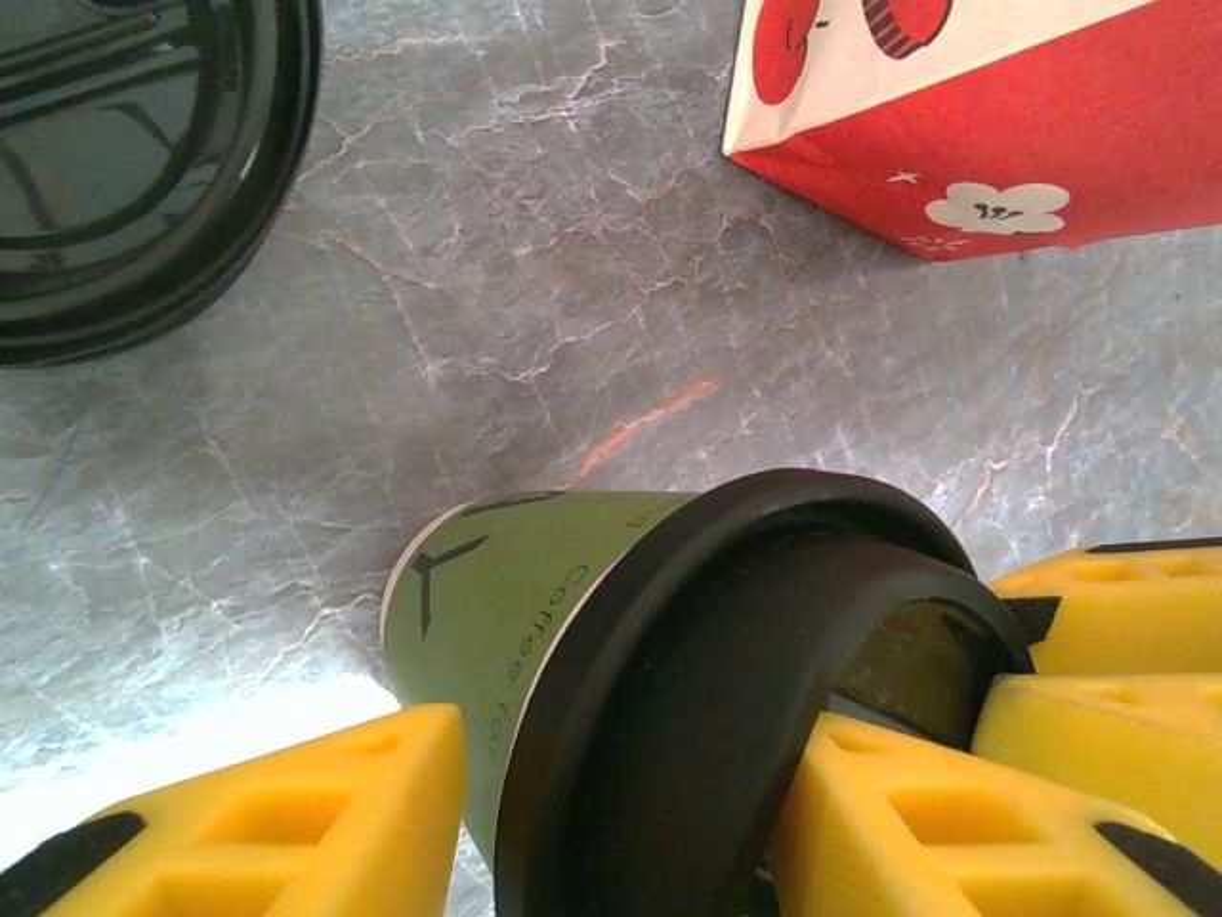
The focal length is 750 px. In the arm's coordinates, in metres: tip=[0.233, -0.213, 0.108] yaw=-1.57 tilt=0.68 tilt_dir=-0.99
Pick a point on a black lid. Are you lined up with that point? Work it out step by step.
Black lid: pixel (155, 115)
Spot straight below the gripper: (611, 738)
Error right in the picture ≈ -0.042 m
Error up in the picture ≈ 0.083 m
Picture right, in the arm's axes = (cos(yaw), sin(yaw)) = (cos(-1.57), sin(-1.57)) = (0.001, -1.000)
Picture up, in the arm's axes = (-sin(yaw), cos(yaw)) = (1.000, 0.001)
Move = error right × picture right + error up × picture up = -0.042 × (0.001, -1.000) + 0.083 × (1.000, 0.001) = (0.083, 0.042) m
Target = tip + move = (0.233, -0.213) + (0.083, 0.042) = (0.316, -0.171) m
Length of the move = √(0.083² + 0.042²) = 0.093 m
Lined up (within 0.02 m)? 0.093 ≥ 0.02, so no
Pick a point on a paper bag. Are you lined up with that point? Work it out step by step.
Paper bag: pixel (969, 128)
Spot straight below the gripper: (611, 738)
Error right in the picture ≈ 0.126 m
Error up in the picture ≈ 0.103 m
Picture right, in the arm's axes = (cos(yaw), sin(yaw)) = (cos(-1.57), sin(-1.57)) = (0.001, -1.000)
Picture up, in the arm's axes = (-sin(yaw), cos(yaw)) = (1.000, 0.001)
Move = error right × picture right + error up × picture up = 0.126 × (0.001, -1.000) + 0.103 × (1.000, 0.001) = (0.103, -0.126) m
Target = tip + move = (0.233, -0.213) + (0.103, -0.126) = (0.336, -0.339) m
Length of the move = √(0.103² + (-0.126)²) = 0.163 m
Lined up (within 0.02 m)? 0.163 ≥ 0.02, so no
